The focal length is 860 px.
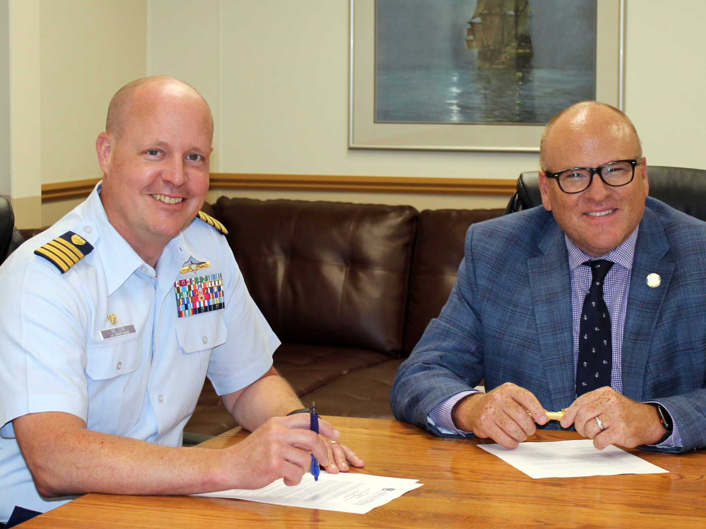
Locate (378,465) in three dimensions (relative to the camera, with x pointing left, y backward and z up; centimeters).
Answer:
(-4, -139, -32)

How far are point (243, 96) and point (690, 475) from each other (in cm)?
330

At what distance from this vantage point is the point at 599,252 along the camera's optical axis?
188 cm

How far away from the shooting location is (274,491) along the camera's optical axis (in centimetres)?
128

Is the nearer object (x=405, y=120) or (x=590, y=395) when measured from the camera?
(x=590, y=395)

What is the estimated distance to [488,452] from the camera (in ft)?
4.83

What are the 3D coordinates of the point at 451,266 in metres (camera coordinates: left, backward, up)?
(-0.41, -3.58, -0.01)

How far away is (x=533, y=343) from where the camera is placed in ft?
6.11

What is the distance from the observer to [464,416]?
155 centimetres

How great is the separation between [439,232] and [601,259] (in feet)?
5.79

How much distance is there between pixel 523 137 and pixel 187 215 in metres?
2.66

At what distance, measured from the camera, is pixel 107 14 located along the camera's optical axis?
3.88 metres

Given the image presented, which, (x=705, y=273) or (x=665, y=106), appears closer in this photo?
(x=705, y=273)

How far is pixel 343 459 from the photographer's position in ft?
4.50

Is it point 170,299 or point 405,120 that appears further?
point 405,120

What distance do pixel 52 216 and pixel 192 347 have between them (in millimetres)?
2076

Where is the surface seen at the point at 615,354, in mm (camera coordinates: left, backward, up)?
(-560, -1848, -191)

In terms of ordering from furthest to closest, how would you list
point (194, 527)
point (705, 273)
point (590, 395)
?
point (705, 273) → point (590, 395) → point (194, 527)

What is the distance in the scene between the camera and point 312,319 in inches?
142

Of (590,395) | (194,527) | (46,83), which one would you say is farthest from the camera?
(46,83)

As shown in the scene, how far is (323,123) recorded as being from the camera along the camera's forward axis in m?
4.19

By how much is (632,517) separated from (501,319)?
0.78 m

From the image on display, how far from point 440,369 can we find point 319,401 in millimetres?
1154
